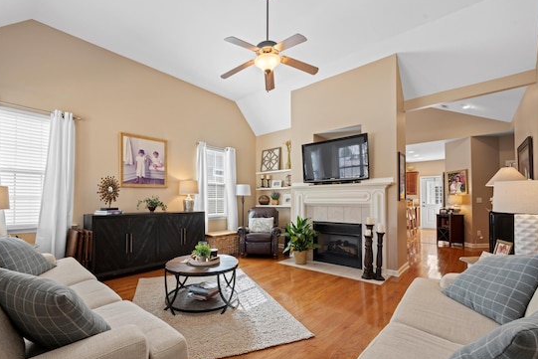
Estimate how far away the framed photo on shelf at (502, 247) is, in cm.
239.1
